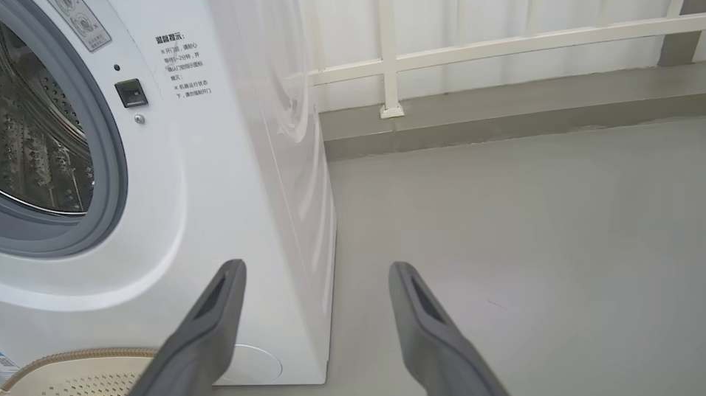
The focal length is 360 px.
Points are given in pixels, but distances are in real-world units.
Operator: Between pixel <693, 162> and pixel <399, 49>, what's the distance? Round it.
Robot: ~75 centimetres
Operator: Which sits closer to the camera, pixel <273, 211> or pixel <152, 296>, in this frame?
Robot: pixel <273, 211>
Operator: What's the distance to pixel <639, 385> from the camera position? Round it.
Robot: ~49 centimetres
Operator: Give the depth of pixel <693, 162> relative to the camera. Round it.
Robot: ~89 centimetres
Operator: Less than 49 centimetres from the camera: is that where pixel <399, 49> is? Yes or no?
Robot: no
